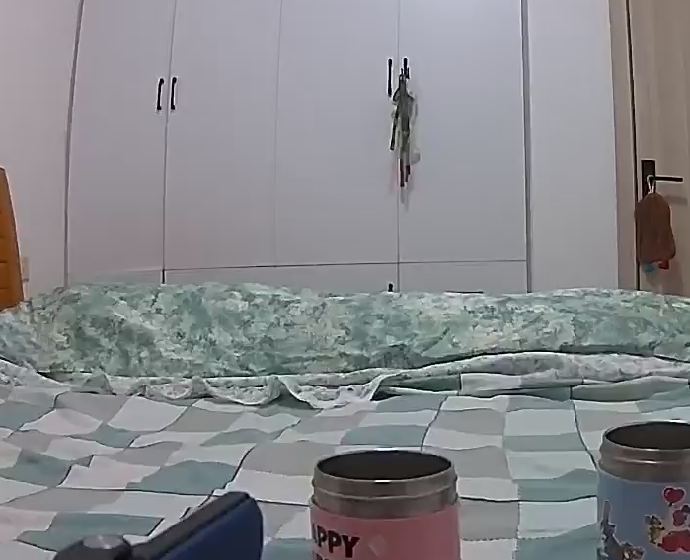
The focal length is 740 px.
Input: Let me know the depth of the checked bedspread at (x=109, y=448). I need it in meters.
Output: The depth is 0.90 m.
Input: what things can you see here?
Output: a pink cup, a blue cup, a checked bedspread, a green quilt, white wardrobes, a door and a dark blue object at the bottom edge.
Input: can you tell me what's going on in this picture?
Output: it's a bedroom seen from low over a bed with a checked cover and a green patterned quilt across it, with two open metal-rimmed cups up front and white wardrobe doors behind.
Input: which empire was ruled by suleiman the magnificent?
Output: the ottoman empire
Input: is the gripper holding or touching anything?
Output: nothing that i can see
